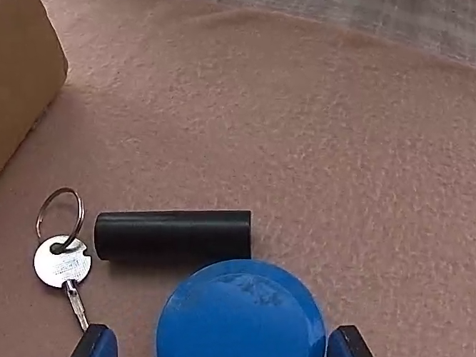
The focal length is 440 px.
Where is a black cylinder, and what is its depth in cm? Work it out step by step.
Location: (172, 234)
Edges: (93, 238), (251, 238)
Size in the image = 251 - 93 = 158 px
True size ≈ 5.2 cm
Distance from the camera = focal length × true size / size in the image = 440 × 5.2 / 158 = 14.5 cm
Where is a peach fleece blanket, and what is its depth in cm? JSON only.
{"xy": [431, 188], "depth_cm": 15.4}
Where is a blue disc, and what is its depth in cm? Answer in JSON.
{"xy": [240, 342], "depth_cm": 11.9}
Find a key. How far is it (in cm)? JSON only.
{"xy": [64, 269], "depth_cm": 14.9}
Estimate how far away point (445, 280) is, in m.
0.14
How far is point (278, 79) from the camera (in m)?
0.19
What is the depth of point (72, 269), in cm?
15.0
